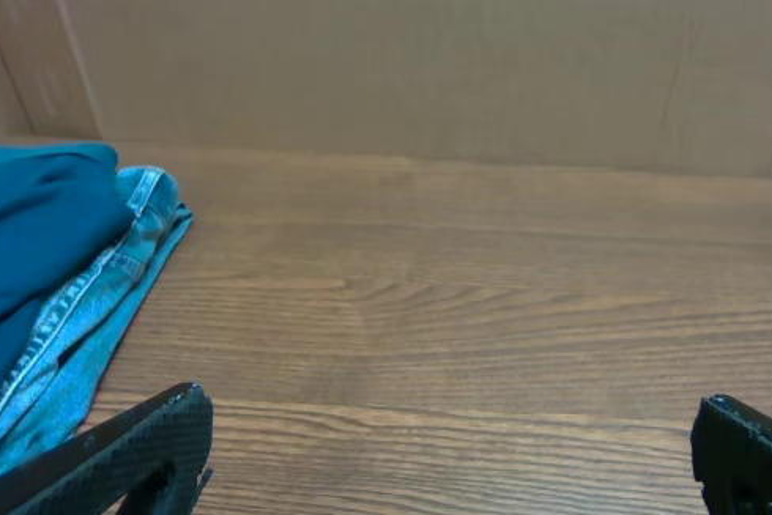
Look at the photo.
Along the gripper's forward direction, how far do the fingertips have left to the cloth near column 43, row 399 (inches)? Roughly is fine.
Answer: The remaining forward travel before the fingers are even with the cloth near column 43, row 399 is 5 inches.
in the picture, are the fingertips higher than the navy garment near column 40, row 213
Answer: No.
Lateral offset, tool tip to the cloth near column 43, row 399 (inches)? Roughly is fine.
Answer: The lateral move that lines the hand up with the cloth near column 43, row 399 is 9 inches left.
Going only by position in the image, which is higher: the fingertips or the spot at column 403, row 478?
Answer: In the image, the fingertips appear higher than the spot at column 403, row 478.
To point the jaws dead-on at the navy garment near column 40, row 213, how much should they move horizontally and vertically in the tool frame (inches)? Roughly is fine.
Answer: To line the gripper up with the navy garment near column 40, row 213 in its own frame, it should move 10 inches left and 2 inches down.
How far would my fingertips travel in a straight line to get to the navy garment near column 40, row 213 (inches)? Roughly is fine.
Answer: The distance separating the navy garment from the fingertips is 14 inches.
